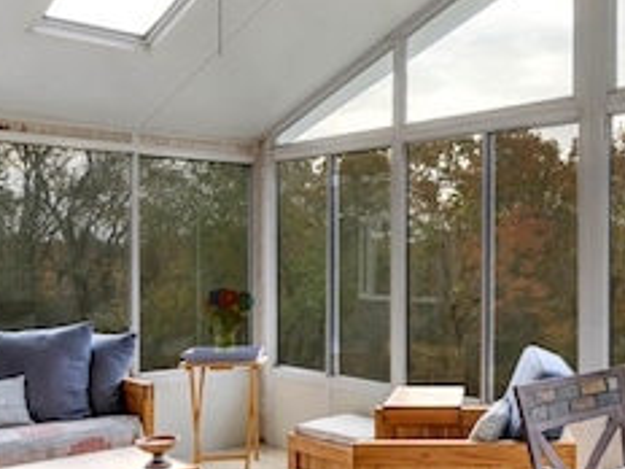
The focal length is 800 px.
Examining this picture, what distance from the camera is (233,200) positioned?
643cm

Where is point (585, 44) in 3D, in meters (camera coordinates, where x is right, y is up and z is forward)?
(1.43, 1.00, 4.03)

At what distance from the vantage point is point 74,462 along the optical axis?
4.15 meters

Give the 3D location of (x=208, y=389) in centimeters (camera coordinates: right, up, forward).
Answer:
(-70, -112, 603)

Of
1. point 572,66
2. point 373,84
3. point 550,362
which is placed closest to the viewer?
point 550,362

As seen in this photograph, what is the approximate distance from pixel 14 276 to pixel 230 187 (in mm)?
1629

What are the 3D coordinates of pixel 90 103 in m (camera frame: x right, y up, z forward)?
(-1.35, 0.82, 5.55)

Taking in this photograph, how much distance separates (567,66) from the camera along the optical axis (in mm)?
4186

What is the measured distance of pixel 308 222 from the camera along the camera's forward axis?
6.08 meters

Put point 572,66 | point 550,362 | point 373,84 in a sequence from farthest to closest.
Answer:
point 373,84
point 572,66
point 550,362

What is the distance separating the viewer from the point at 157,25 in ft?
16.5

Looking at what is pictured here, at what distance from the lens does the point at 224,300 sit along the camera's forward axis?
18.7 ft

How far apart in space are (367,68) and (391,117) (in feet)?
1.38

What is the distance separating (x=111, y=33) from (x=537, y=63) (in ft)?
8.15

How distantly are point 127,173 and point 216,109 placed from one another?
77cm

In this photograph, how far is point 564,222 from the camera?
4.20 metres

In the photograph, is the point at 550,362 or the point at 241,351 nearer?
the point at 550,362

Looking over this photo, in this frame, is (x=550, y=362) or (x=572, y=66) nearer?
(x=550, y=362)

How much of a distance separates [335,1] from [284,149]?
1.66 metres

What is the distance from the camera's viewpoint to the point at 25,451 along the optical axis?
178 inches

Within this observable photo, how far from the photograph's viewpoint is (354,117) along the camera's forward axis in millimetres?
5644

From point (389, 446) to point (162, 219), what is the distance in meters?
3.34

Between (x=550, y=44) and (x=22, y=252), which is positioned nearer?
(x=550, y=44)
